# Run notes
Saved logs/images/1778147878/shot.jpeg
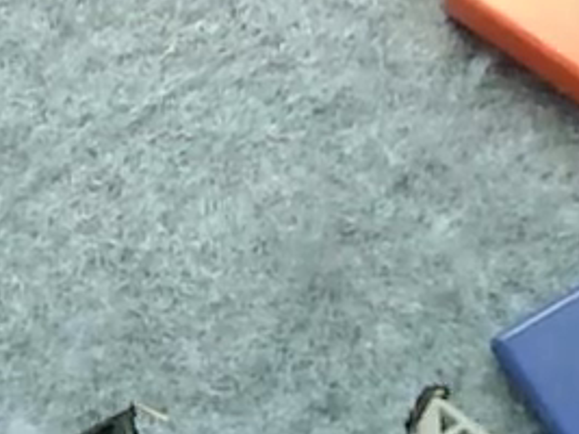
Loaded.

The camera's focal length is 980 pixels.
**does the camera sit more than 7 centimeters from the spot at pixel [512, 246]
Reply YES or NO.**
YES

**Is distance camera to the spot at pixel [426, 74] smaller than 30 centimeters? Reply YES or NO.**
YES

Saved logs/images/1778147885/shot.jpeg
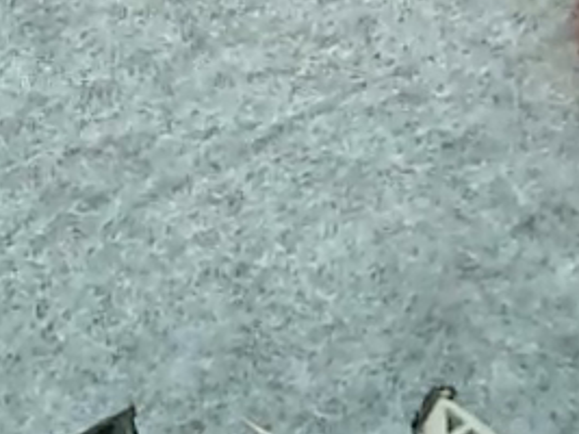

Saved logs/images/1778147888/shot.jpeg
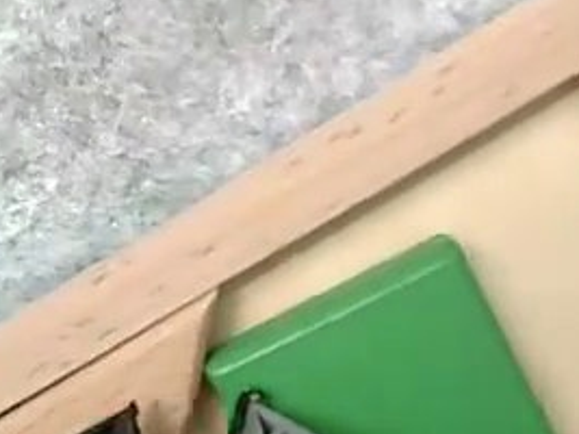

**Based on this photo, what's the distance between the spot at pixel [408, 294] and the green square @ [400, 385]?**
approx. 1.2 centimeters

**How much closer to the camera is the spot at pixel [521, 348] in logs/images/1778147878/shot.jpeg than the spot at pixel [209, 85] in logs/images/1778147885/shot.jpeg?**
3.7 centimeters

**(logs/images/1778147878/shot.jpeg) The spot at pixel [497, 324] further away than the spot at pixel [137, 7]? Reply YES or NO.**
NO

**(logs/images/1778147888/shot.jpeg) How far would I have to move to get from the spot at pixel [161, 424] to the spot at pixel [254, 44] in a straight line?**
approx. 5.0 centimeters

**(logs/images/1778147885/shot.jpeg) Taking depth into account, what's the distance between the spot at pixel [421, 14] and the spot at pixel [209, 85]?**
approx. 3.7 centimeters

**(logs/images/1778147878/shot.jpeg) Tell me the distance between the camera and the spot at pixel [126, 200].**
approx. 16.0 centimeters

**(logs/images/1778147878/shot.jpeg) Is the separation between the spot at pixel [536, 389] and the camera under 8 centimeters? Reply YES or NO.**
NO

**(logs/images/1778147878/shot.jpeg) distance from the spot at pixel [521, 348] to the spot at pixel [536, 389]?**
approx. 0.6 centimeters

